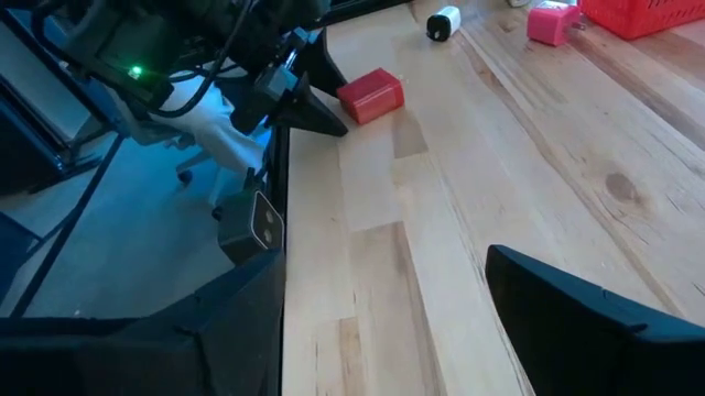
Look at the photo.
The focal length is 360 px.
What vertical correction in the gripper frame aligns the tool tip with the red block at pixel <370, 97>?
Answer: 1.0 inches up
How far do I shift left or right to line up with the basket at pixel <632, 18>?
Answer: 10.0 inches to the right
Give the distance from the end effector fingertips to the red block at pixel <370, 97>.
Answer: 11.0 inches
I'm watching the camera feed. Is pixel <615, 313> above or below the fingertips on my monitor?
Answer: Below
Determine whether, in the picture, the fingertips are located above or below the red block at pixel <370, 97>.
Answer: Below
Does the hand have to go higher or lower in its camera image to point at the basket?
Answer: Up
